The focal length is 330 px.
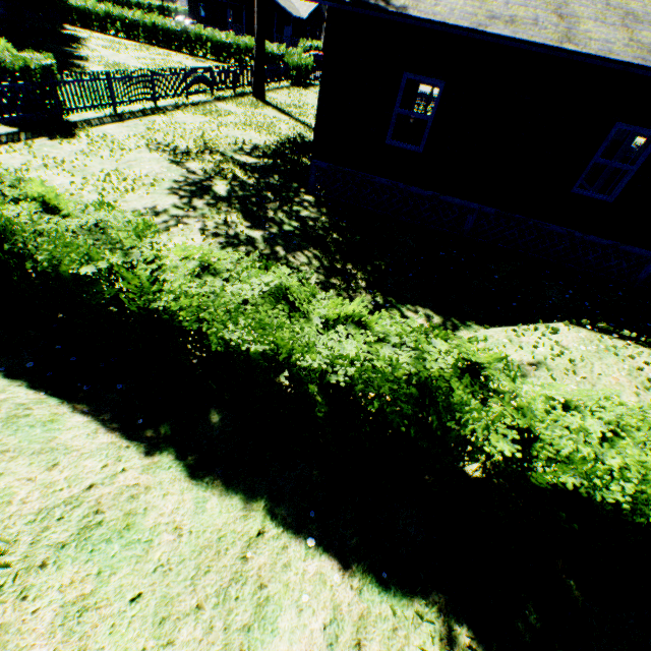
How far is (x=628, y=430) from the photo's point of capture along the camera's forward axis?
3.16m

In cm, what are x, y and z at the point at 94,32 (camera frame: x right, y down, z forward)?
(-2253, -2857, 3169)

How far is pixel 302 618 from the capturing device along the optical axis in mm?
2906

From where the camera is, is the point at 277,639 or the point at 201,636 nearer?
the point at 201,636

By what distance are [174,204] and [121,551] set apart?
796cm

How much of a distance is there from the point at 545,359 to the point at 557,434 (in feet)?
10.4

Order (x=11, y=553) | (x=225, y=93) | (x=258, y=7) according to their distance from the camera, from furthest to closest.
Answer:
(x=225, y=93)
(x=258, y=7)
(x=11, y=553)

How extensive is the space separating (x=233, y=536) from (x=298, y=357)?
1.92 meters

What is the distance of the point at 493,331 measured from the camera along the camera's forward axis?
657 cm

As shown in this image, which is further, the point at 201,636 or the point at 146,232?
the point at 146,232

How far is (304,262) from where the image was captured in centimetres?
749

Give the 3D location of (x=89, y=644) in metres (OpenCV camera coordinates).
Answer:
(-1.59, 2.14, 2.18)

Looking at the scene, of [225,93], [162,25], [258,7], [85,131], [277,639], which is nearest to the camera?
[277,639]

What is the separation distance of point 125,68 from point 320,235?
877 inches

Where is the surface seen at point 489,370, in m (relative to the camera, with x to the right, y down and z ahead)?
(1.68, 0.46, 3.33)

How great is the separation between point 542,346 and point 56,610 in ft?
23.0

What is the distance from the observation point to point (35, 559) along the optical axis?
2443 mm

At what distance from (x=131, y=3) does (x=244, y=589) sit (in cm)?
8380

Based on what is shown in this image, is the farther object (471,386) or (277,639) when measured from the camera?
(471,386)

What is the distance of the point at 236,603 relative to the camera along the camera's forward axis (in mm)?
2811

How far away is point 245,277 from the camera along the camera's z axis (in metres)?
3.96

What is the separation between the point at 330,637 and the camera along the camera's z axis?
284 centimetres

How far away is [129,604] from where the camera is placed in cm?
249
